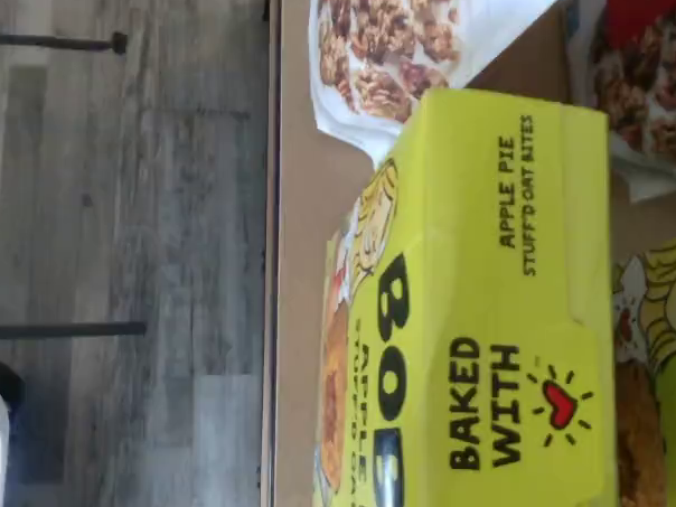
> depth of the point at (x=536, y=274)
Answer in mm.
~157 mm
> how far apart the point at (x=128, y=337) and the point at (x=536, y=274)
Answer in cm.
~91.5 cm
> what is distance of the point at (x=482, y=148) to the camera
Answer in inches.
~6.5 in
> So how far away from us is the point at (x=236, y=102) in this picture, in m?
~1.110 m
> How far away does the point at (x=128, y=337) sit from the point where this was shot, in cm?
~99.3 cm
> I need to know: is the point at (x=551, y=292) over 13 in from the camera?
nope
